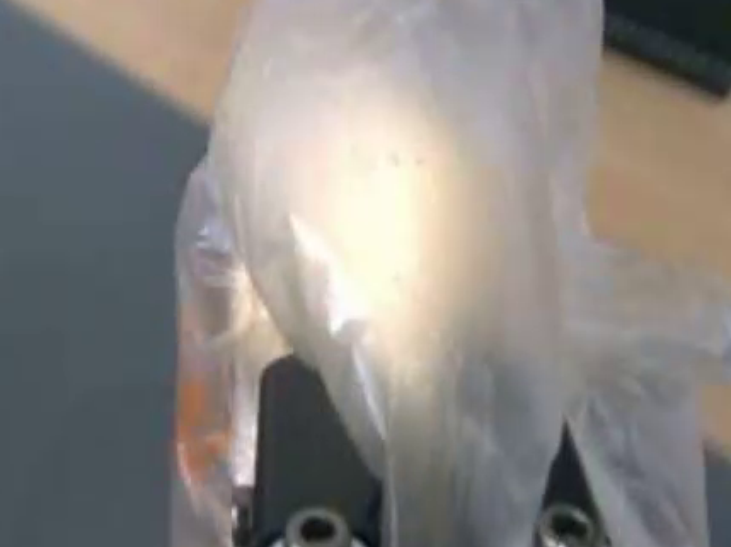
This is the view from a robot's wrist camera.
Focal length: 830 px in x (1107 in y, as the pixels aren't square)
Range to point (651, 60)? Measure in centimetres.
~28.7cm.
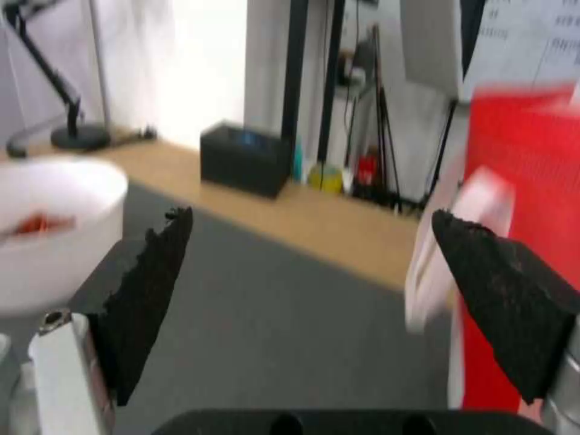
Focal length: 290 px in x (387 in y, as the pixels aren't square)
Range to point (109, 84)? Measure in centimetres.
~100.7cm.
